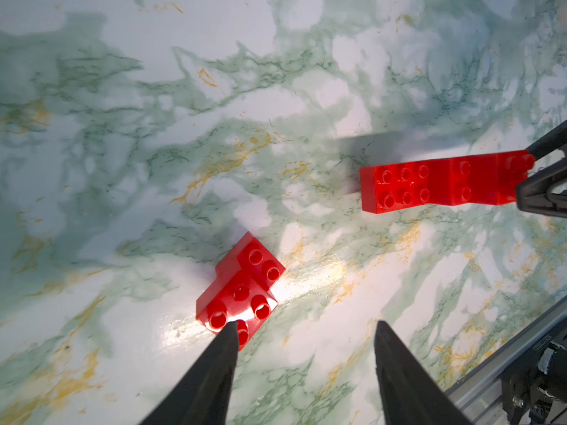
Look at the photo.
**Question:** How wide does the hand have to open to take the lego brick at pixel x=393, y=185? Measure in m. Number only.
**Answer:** 0.031

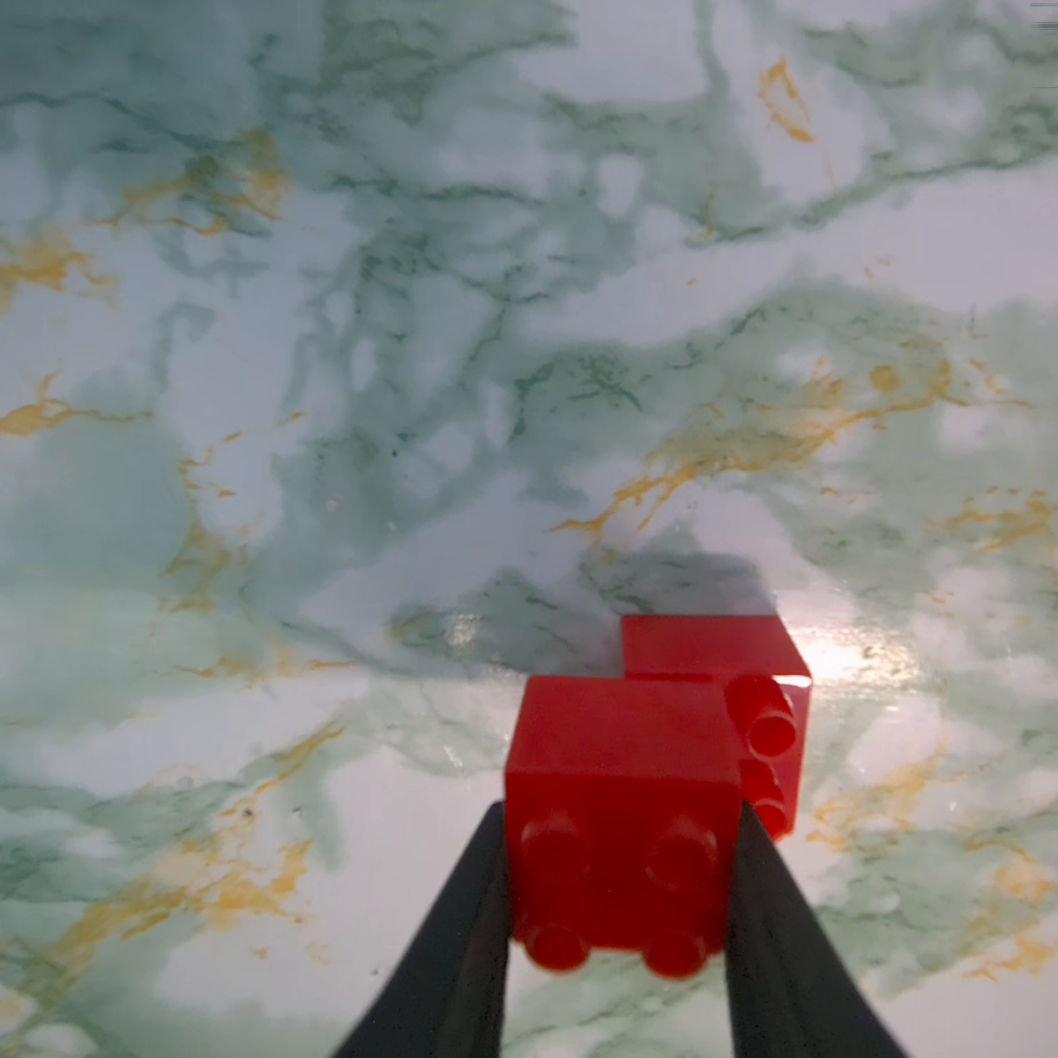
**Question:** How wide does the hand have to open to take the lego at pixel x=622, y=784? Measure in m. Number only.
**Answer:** 0.030

